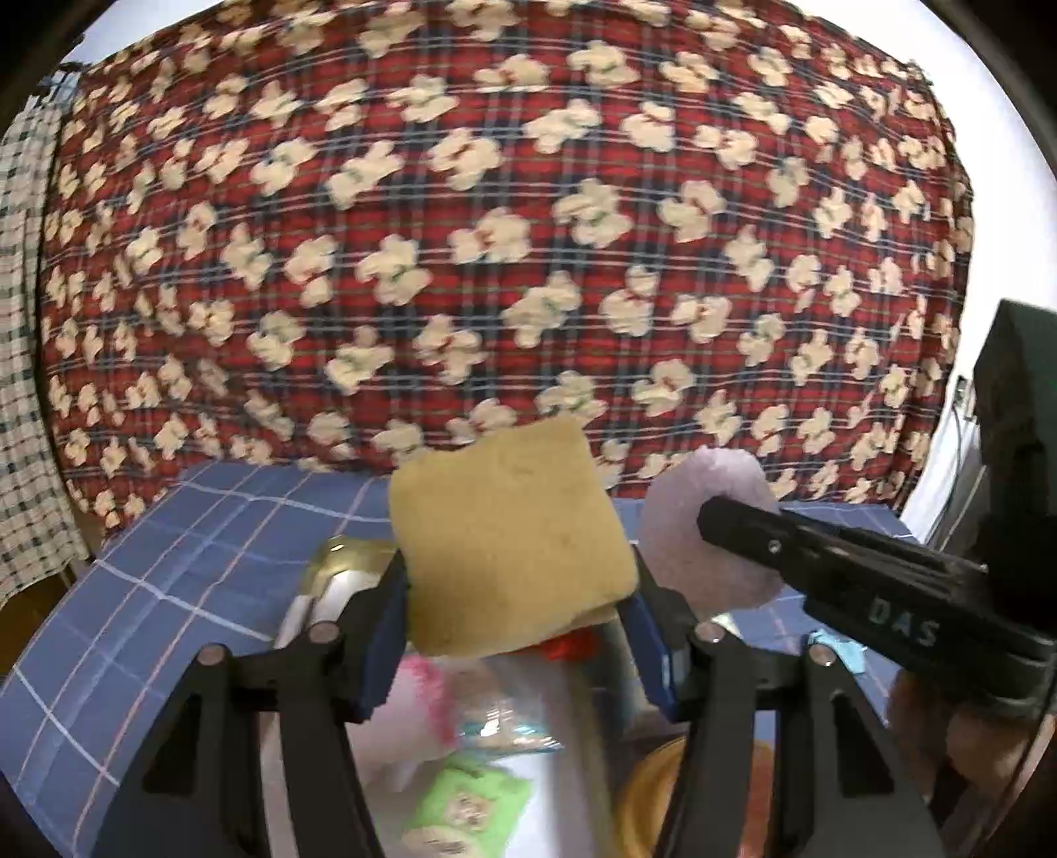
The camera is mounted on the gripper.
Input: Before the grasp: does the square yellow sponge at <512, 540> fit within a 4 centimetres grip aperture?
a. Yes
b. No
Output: b
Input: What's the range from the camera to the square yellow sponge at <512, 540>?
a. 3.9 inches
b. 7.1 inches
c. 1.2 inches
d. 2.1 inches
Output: a
